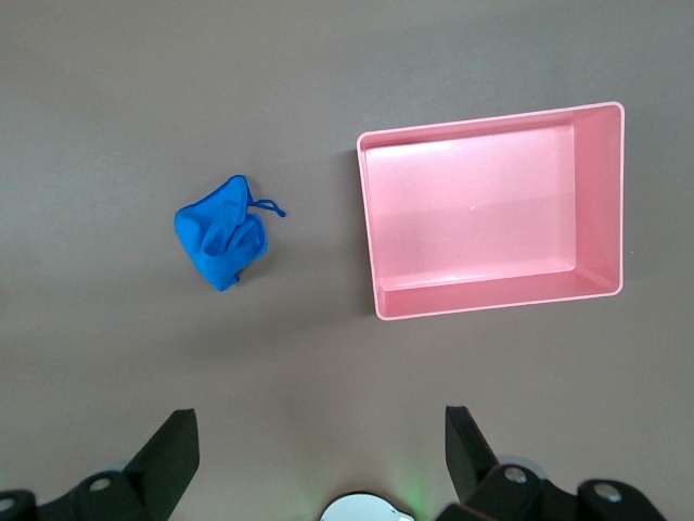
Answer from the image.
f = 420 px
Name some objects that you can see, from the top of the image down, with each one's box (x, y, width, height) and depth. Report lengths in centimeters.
1. pink plastic bin: [357, 102, 267, 218]; 61.8 cm
2. blue drawstring pouch: [175, 175, 111, 116]; 58.1 cm

